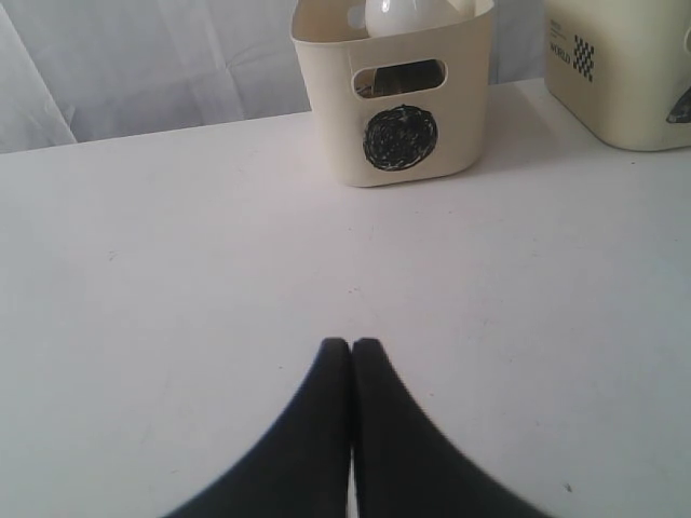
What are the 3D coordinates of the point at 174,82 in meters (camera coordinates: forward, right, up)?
(0.756, -0.240, 0.216)

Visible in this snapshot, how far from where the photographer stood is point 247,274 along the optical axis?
43.1 cm

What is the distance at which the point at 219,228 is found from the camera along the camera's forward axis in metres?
0.499

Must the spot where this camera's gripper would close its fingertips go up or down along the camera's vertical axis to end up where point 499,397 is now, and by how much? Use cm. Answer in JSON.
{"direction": "down", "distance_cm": 5.9}

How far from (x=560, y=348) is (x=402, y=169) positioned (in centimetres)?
22.8

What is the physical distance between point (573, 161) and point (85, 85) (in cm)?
65.3

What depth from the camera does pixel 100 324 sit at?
40.6 centimetres

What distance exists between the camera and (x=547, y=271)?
1.252 ft

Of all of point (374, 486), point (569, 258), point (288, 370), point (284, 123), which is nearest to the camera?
point (374, 486)

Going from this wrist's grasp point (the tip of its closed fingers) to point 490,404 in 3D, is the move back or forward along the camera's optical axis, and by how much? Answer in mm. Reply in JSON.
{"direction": "forward", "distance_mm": 177}

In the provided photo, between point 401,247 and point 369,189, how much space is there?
104 millimetres

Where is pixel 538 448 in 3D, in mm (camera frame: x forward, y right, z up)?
(271, 98, -108)

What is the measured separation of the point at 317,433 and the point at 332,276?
334mm

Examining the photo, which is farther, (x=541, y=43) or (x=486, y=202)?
(x=541, y=43)

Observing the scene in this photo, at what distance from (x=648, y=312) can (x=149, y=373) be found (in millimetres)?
323

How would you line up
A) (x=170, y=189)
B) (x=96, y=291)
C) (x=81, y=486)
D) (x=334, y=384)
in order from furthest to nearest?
(x=170, y=189), (x=96, y=291), (x=81, y=486), (x=334, y=384)

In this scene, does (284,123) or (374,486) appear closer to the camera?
(374,486)

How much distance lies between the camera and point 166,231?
1.673 ft

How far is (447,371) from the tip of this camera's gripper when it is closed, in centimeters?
21.5

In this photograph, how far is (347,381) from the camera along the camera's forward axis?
94mm

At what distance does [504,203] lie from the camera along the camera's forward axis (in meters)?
0.461

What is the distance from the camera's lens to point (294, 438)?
77 mm

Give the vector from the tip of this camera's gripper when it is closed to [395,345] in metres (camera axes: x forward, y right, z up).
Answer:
(0.223, 0.032, -0.040)

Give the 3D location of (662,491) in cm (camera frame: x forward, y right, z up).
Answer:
(24.5, 14.5, -11.7)

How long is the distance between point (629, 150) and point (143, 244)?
0.461m

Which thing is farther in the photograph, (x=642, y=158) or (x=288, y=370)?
(x=642, y=158)

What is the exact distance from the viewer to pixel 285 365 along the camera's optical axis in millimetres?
342
